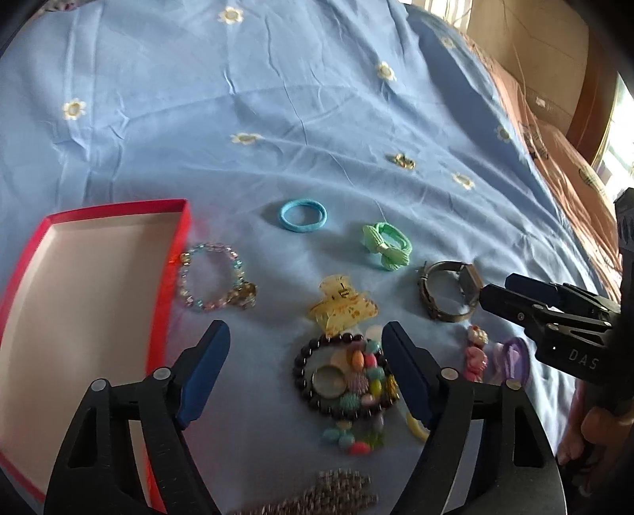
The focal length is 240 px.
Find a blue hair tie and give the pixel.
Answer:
[285,222]

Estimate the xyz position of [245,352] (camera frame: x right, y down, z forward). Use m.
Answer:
(-0.038, 0.059, 0.146)

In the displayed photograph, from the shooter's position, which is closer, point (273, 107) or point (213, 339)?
point (213, 339)

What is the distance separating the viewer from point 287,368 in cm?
14.2

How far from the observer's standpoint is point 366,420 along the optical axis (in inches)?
4.63

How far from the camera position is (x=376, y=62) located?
1.172 feet

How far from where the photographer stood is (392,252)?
18.3 cm

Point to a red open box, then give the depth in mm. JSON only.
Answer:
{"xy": [119, 206], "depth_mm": 188}

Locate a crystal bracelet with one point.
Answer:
(186, 277)

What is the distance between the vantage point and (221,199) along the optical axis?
0.23 meters

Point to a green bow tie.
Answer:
(386, 246)

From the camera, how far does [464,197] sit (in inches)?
10.86

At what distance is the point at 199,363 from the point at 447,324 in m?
0.17

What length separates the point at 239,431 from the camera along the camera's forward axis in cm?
11.2

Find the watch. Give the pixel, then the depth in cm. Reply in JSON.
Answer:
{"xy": [426, 293], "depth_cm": 17.6}

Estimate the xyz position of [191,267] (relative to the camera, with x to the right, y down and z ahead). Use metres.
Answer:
(-0.093, 0.005, 0.186)

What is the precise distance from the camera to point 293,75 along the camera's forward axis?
34.0 cm

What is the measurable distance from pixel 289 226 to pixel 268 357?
11.2cm

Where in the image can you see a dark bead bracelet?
(300,367)

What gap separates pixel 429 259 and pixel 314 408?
0.528 ft

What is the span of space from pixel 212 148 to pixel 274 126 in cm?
10.1

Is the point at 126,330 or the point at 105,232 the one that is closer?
the point at 126,330
